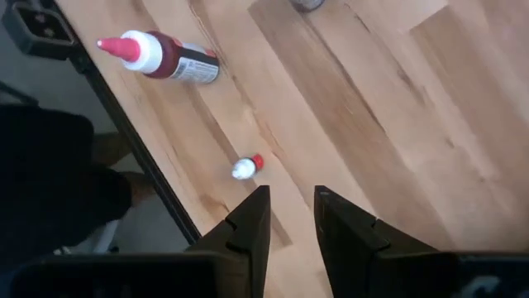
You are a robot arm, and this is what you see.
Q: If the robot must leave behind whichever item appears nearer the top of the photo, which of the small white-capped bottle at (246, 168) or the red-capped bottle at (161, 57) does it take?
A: the small white-capped bottle
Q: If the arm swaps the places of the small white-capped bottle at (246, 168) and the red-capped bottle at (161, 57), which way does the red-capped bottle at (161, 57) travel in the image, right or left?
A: right
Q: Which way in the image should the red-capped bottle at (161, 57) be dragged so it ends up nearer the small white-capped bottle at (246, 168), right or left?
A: right
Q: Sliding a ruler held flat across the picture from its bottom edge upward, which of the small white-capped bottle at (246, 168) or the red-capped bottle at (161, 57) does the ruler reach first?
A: the small white-capped bottle
